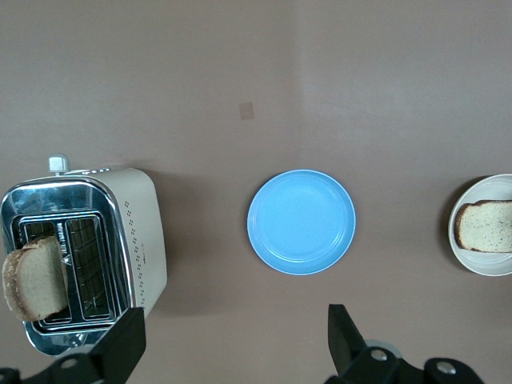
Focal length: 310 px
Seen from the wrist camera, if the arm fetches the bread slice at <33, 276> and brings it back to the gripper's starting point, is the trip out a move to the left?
Yes.
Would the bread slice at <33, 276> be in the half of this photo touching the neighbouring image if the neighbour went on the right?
No.
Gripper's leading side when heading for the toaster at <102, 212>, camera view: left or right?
Left.
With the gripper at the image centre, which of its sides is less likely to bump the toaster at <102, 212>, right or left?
Right.
